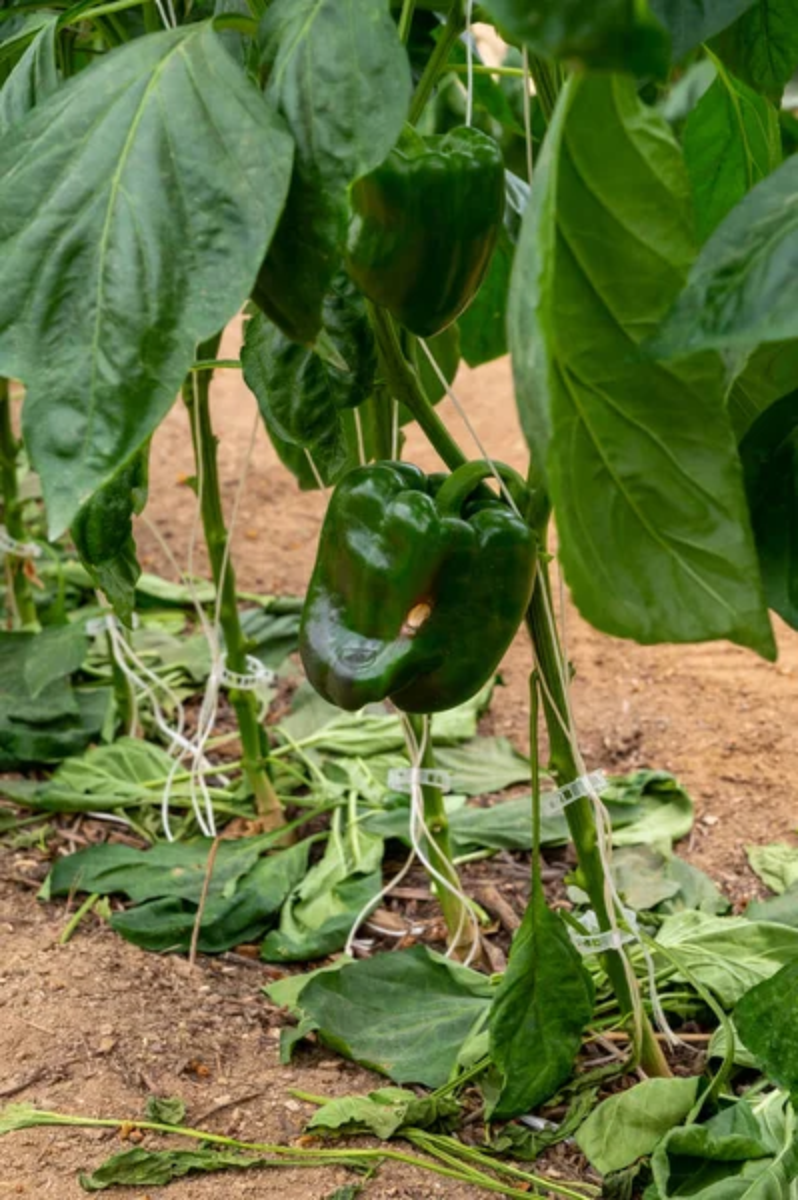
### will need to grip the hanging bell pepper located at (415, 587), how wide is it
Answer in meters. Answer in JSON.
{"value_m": 0.078}

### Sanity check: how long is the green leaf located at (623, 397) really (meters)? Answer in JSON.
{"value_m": 0.171}

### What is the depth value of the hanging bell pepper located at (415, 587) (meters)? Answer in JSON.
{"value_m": 0.855}

